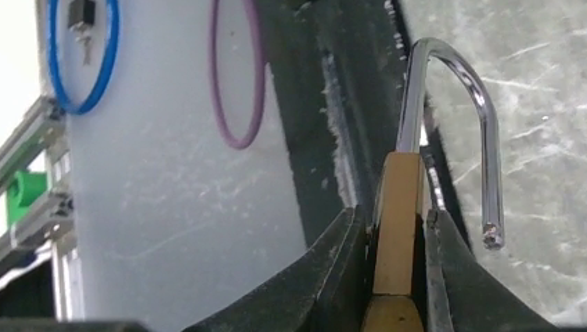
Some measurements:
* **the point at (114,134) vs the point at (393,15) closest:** The point at (393,15)
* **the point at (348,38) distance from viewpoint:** 40 centimetres
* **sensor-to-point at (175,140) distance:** 57 centimetres
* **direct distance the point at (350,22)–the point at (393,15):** 4 centimetres
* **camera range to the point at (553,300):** 27 centimetres
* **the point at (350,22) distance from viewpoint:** 40 centimetres
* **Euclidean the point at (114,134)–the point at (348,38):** 35 centimetres
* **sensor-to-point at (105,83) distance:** 69 centimetres
